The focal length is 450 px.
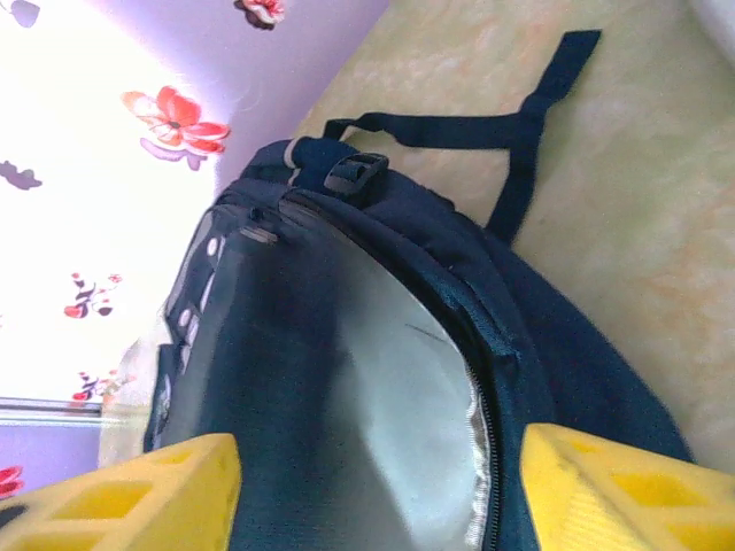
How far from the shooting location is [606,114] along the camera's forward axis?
25.4 centimetres

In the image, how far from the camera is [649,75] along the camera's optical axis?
243mm

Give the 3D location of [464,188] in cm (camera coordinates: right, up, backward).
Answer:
(6.6, 6.2, -31.6)

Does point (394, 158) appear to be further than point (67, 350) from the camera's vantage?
No

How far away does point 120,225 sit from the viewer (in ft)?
1.85

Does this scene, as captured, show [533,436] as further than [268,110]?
No

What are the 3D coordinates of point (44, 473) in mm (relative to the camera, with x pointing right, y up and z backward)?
(-541, -327, -732)

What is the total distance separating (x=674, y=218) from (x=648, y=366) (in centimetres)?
7.4

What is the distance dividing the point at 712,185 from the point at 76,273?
0.68 m

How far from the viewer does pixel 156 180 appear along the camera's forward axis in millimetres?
535

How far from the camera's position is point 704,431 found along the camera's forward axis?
18.8 centimetres

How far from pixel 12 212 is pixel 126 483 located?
586 millimetres

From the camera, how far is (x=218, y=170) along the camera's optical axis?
54.8cm

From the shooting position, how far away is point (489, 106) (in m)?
0.32

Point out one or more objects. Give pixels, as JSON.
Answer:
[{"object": "zipper", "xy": [478, 425]}]

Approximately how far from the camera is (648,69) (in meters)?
0.24

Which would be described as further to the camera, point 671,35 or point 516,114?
point 516,114

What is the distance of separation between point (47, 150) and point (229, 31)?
23.3 centimetres
